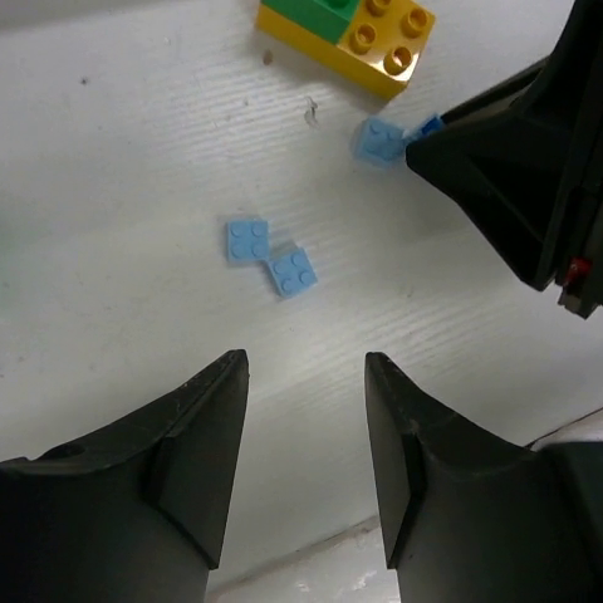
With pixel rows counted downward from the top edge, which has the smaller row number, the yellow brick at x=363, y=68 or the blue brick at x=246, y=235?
The yellow brick.

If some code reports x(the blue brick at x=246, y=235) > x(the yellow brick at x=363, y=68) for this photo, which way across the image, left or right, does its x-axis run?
Left.

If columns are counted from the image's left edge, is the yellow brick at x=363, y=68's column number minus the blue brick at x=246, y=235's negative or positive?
Positive.

